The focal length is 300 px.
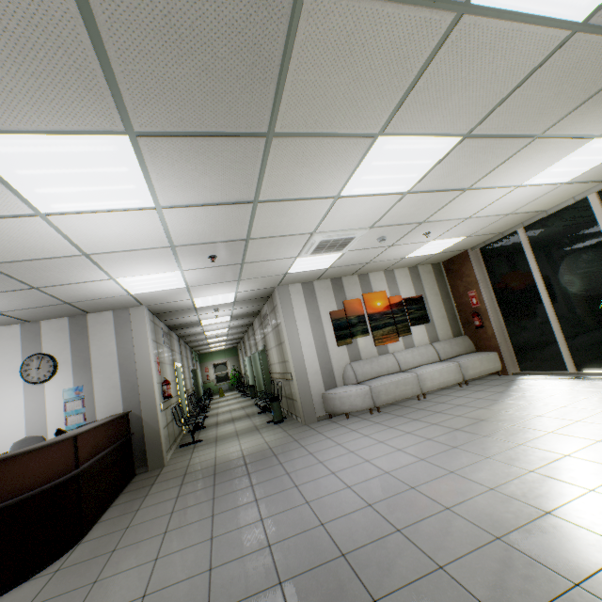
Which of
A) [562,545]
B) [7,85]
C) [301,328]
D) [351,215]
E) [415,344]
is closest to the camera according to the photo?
[7,85]

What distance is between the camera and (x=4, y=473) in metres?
2.98

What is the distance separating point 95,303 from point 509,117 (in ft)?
21.9

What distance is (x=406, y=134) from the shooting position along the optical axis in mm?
2799

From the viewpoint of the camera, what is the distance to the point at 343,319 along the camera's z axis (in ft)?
24.9

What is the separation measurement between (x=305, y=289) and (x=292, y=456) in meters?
3.92

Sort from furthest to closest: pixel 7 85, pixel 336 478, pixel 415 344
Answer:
pixel 415 344 > pixel 336 478 > pixel 7 85

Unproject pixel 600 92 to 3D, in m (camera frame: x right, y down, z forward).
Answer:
(2.77, -1.93, 2.79)

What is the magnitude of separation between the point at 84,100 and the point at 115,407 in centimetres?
584

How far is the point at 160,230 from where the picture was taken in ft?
11.6

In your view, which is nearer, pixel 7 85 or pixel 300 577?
pixel 7 85

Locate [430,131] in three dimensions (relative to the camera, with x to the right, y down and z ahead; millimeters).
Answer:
(1203, -1579, 2799)

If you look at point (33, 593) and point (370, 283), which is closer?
point (33, 593)

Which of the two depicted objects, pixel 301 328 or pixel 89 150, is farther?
pixel 301 328

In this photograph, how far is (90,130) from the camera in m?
2.02

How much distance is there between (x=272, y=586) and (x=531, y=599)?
5.25 ft

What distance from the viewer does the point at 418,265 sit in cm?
862

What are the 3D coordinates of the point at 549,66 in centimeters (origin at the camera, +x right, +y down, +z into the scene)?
(193, -182, 234)

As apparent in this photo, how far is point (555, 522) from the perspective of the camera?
2.16 m

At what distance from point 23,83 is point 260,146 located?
4.79 ft

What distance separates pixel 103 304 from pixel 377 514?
5748 millimetres

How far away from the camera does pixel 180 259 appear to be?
4457mm

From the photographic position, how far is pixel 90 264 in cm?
400
